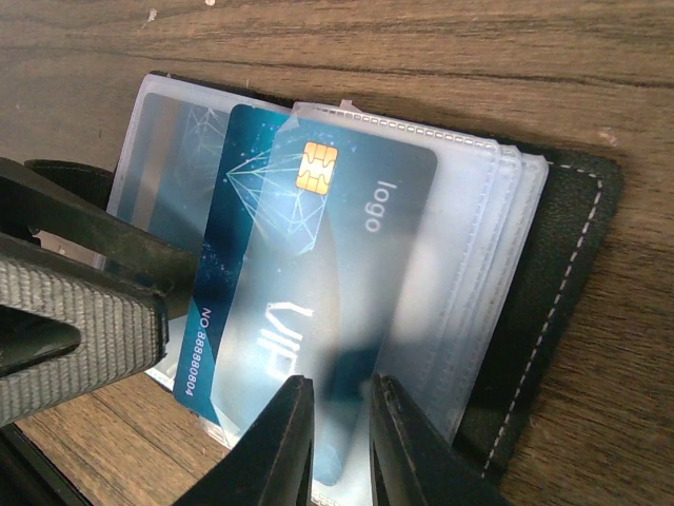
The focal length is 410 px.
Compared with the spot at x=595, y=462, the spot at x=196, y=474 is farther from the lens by 5.6cm.
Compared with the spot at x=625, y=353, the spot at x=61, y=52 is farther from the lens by 11.5cm.
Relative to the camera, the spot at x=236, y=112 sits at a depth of 10.5cm.
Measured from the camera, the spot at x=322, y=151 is 9.5cm away.
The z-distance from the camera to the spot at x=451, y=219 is 8.5cm.
